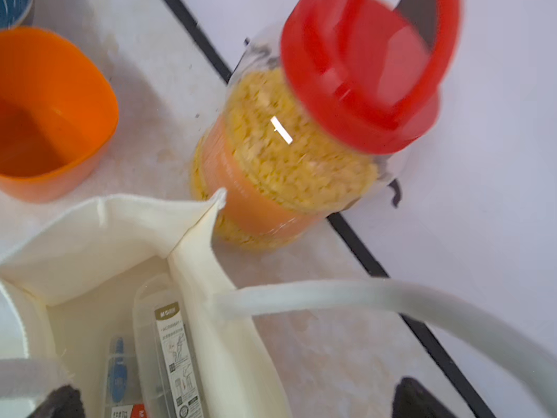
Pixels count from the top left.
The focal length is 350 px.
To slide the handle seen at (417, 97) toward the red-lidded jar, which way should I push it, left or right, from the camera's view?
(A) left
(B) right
A
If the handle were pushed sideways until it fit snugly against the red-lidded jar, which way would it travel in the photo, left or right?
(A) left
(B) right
A
